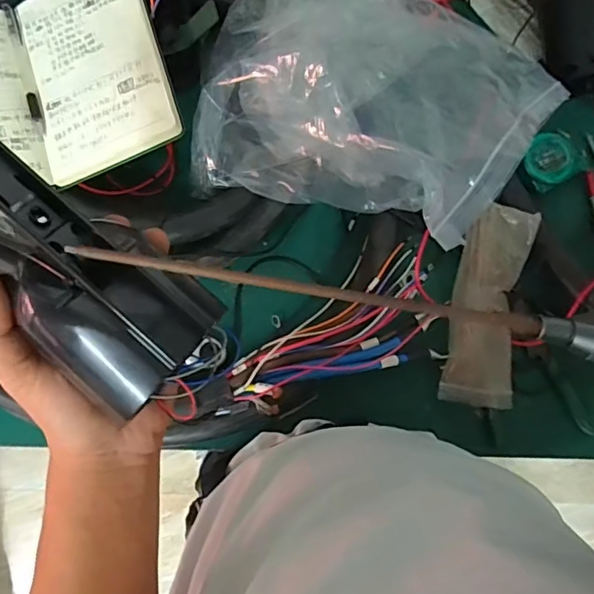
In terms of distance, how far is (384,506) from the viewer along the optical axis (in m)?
0.31

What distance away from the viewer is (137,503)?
0.29m

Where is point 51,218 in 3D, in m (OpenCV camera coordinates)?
(-0.115, -0.037, 0.231)

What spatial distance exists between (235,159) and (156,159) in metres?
0.11

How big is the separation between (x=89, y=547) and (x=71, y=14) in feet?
1.62

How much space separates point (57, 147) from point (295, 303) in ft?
0.97

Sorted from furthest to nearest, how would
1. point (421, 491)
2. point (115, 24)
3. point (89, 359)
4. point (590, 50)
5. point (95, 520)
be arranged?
point (590, 50) → point (115, 24) → point (421, 491) → point (95, 520) → point (89, 359)

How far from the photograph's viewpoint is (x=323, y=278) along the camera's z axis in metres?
0.58

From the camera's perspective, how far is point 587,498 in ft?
4.41

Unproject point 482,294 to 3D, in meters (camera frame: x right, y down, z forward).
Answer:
(0.195, -0.004, 0.560)

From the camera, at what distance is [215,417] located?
20.49 inches

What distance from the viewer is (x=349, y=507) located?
314 millimetres

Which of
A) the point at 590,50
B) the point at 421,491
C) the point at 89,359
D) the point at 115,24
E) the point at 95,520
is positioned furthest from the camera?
the point at 590,50

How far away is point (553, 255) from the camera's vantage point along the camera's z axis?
1.853 ft

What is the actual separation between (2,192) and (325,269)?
393mm

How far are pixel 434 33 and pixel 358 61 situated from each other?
0.09m

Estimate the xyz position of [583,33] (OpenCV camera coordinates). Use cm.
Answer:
(30.5, -28.2, 55.3)

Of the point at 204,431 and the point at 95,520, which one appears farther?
the point at 204,431

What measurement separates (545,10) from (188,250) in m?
0.49

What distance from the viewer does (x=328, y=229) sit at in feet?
1.89

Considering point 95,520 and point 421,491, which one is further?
point 421,491

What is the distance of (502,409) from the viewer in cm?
55.1

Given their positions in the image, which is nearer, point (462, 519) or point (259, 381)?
point (462, 519)
